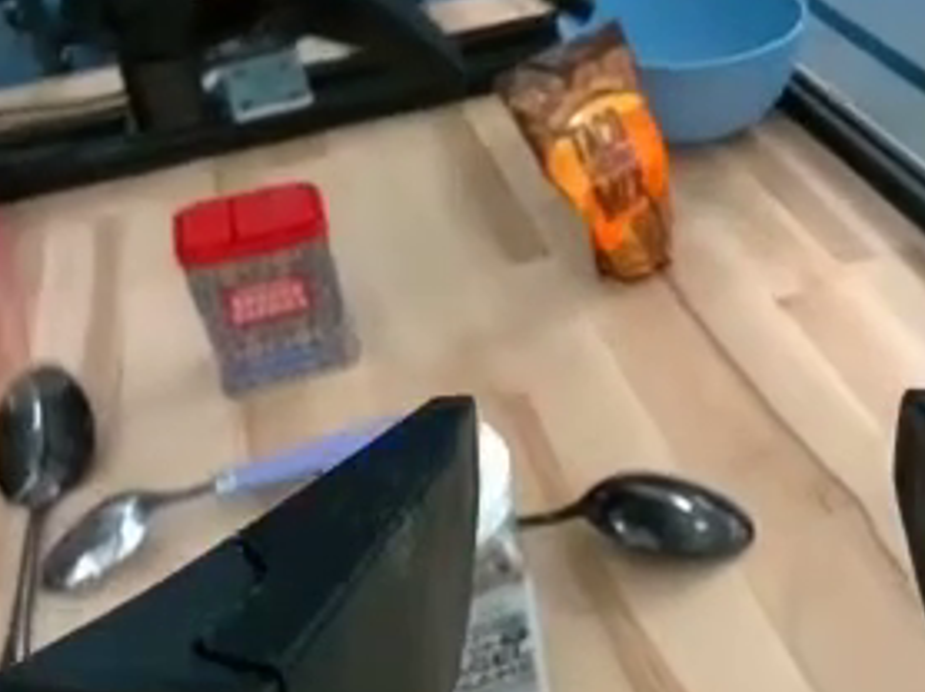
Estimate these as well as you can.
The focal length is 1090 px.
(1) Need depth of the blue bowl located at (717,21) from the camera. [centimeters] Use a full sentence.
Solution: The blue bowl located at (717,21) is at a depth of 70.8 centimeters.
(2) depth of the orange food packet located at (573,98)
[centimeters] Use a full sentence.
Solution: Along the camera's viewing axis, the orange food packet located at (573,98) is 52.5 centimeters out.
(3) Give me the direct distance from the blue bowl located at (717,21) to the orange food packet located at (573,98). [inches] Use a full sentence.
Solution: The straight-line distance between the blue bowl located at (717,21) and the orange food packet located at (573,98) is 8.6 inches.
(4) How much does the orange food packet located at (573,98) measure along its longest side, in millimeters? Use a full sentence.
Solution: The actual length of the orange food packet located at (573,98) is close to 120 millimeters.
